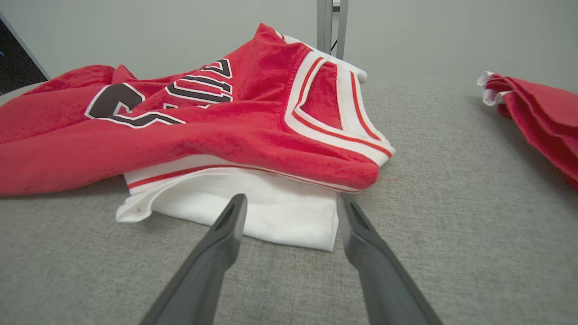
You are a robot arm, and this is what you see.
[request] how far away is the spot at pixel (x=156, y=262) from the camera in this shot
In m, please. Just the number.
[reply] 0.116
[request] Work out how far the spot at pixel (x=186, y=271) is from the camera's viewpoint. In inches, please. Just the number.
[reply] 2.6
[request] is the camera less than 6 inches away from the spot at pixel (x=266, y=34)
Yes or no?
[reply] No.
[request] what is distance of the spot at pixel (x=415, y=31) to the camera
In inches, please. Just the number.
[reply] 19.0
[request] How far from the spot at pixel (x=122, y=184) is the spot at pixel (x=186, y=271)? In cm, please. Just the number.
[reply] 13.4
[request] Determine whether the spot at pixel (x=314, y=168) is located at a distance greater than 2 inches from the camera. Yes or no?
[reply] Yes.
